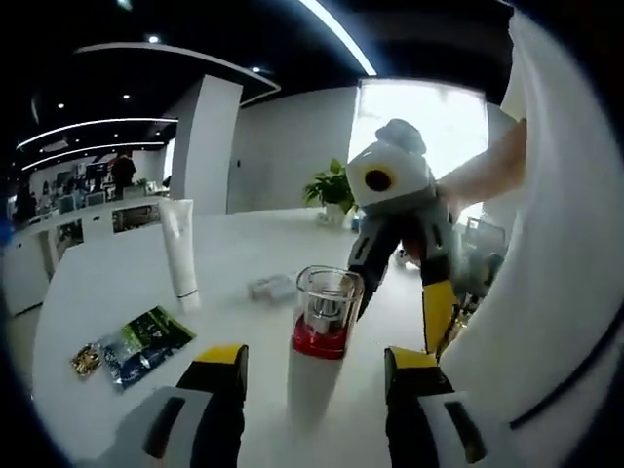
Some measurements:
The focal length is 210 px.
Question: Quick one: depth of the point at (x=286, y=242)? Measure in m.
Answer: 0.74 m

Question: Quick one: depth of the point at (x=375, y=120)? Measure in m.
Answer: 2.14 m

Question: Quick one: depth of the point at (x=166, y=319)? Measure in m.
Answer: 0.26 m

